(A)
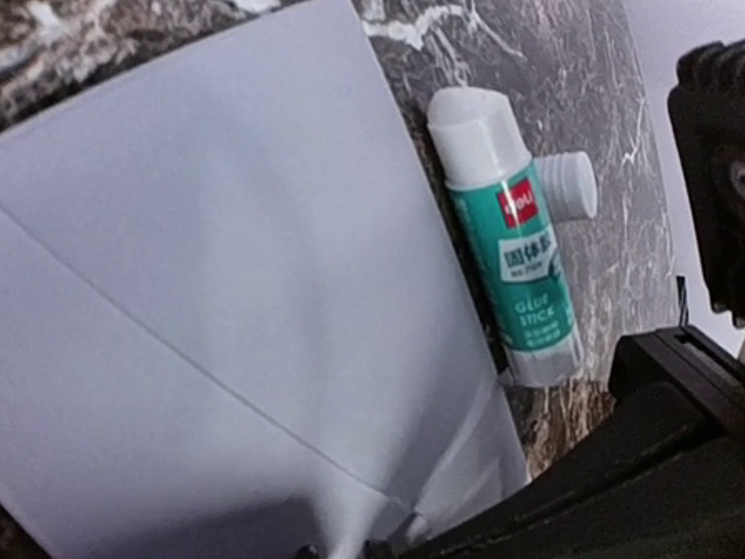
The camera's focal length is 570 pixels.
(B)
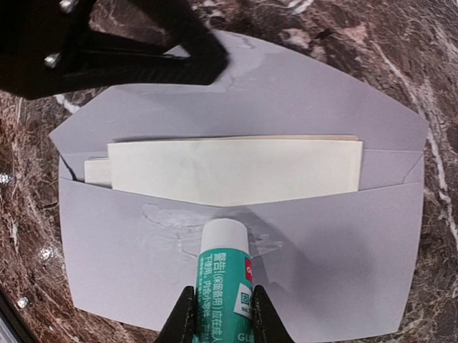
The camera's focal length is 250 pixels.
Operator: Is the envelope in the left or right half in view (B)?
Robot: right
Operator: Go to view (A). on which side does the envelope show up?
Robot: left
